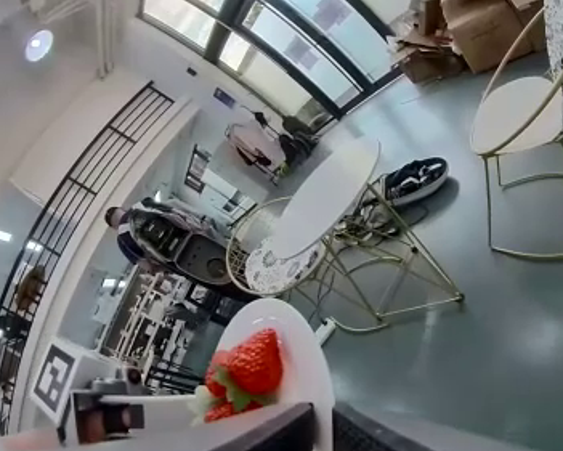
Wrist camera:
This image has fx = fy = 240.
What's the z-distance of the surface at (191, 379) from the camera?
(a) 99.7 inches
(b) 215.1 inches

a

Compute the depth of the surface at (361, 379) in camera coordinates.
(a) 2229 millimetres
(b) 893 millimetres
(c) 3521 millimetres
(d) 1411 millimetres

b

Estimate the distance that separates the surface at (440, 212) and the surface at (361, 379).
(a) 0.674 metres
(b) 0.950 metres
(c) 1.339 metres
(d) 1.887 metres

b

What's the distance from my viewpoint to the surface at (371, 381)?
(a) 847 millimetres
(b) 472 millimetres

a

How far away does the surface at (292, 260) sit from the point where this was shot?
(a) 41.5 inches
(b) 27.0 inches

a

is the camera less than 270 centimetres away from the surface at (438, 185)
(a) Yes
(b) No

a

